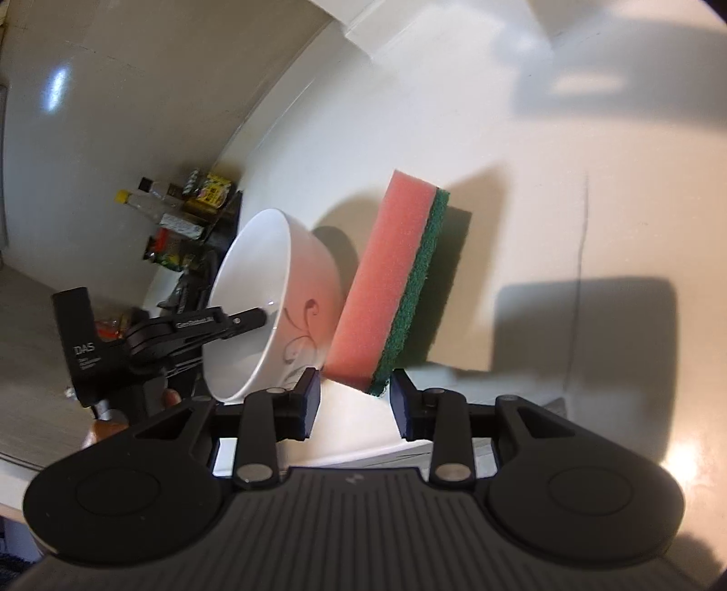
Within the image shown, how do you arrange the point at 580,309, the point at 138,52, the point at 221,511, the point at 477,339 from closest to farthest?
the point at 221,511 → the point at 580,309 → the point at 477,339 → the point at 138,52

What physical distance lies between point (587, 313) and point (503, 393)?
58 millimetres

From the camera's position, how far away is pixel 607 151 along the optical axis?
5.35 inches

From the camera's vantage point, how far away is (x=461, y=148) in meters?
0.223

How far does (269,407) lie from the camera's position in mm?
86

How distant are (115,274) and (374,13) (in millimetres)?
1033

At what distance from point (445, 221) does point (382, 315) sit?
10.1cm

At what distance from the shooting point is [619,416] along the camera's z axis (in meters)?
0.106

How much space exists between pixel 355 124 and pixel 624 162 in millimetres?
297

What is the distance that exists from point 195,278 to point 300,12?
1.597 ft

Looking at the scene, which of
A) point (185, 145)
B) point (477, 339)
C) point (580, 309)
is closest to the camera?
point (580, 309)

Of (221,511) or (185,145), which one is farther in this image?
(185,145)

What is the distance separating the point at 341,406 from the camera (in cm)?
24.2

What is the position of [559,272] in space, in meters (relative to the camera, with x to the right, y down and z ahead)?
(0.104, -0.011, 0.149)

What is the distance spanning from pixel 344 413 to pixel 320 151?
313 millimetres

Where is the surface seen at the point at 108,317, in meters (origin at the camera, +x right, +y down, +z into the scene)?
(-0.966, 0.093, 1.084)

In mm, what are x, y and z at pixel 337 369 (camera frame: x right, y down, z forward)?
(-7, 33, 146)

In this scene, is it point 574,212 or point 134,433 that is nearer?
point 134,433

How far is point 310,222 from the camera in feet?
1.179

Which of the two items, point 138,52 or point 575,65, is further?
point 138,52

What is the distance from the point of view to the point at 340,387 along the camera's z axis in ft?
0.811

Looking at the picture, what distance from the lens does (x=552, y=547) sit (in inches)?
1.33

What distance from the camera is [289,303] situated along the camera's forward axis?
0.703 feet
